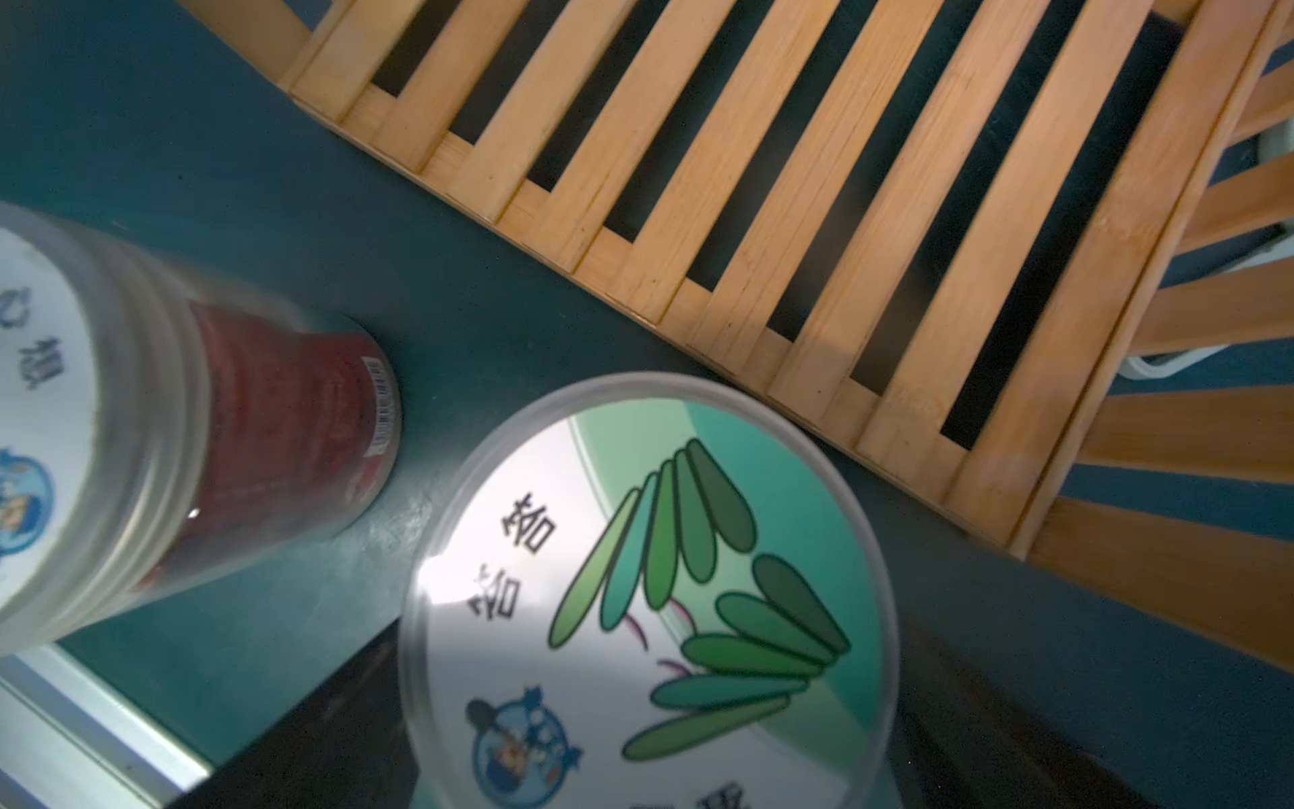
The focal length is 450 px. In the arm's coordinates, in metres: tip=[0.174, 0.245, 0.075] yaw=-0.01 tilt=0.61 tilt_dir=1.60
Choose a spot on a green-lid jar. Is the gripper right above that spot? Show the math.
Green-lid jar: pixel (652, 601)
Where the gripper would land: (650, 639)
Offset right in the image: about 0.001 m
Offset up in the image: about 0.015 m
Image right, in the arm's axes = (cos(yaw), sin(yaw)) = (cos(-0.01), sin(-0.01)) = (1.000, -0.010)
Image up, in the arm's axes = (-sin(yaw), cos(yaw)) = (0.010, 1.000)
Move = offset right * image right + offset up * image up = 0.001 * (1.000, -0.010) + 0.015 * (0.010, 1.000) = (0.001, 0.015) m
New position = tip + move = (0.174, 0.245) + (0.001, 0.015) = (0.175, 0.260) m
Length of the move = sqrt(0.001^2 + 0.015^2) = 0.015 m
Lined up (within 0.02 m)? 0.015 < 0.02, so yes
